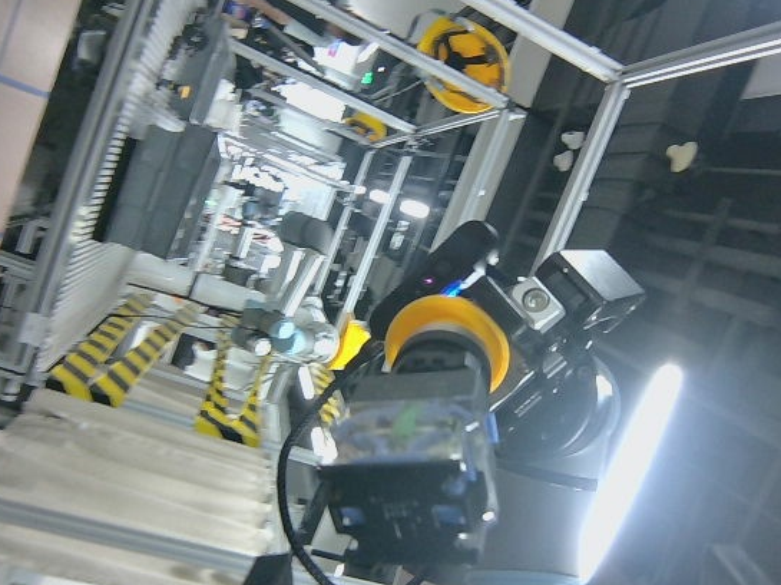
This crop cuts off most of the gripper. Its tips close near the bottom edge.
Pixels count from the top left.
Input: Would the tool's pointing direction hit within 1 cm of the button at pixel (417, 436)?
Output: No
